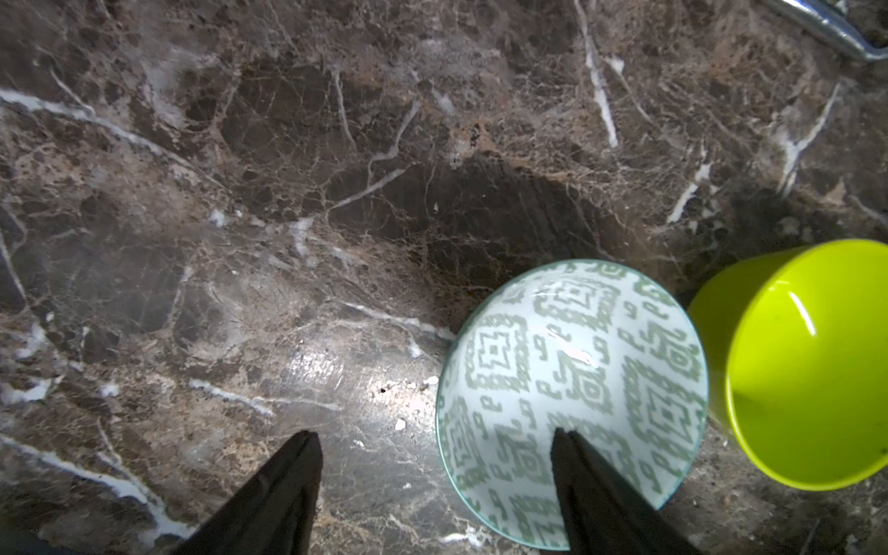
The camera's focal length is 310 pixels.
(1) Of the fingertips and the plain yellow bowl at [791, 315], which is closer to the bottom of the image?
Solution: The fingertips
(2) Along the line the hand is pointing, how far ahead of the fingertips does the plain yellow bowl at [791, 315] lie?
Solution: 9.2 cm
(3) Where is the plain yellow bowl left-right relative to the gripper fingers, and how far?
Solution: Right 21.3 cm
